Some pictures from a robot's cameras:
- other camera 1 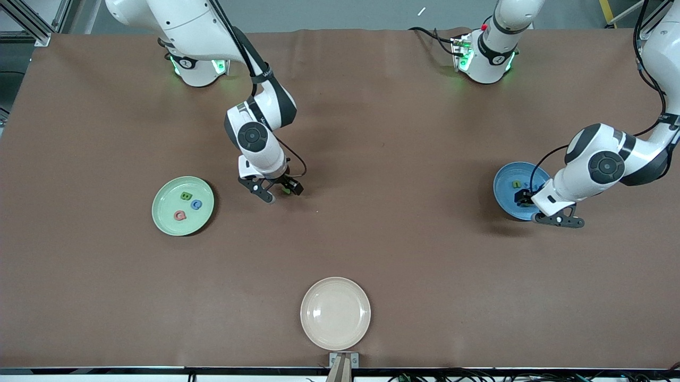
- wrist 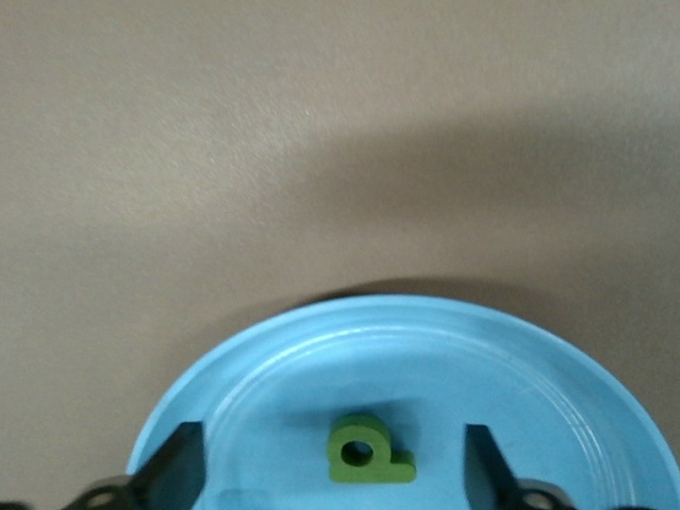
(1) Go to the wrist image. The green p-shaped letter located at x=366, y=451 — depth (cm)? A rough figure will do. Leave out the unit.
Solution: 18
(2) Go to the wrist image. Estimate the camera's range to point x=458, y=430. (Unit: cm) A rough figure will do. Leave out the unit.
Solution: 17
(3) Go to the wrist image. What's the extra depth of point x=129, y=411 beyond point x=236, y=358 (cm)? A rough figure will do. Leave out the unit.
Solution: 3
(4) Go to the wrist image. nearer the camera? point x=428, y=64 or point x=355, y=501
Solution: point x=428, y=64
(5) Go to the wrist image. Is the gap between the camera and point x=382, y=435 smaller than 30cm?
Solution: Yes
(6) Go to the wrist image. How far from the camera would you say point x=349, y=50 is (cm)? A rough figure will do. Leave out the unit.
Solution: 16
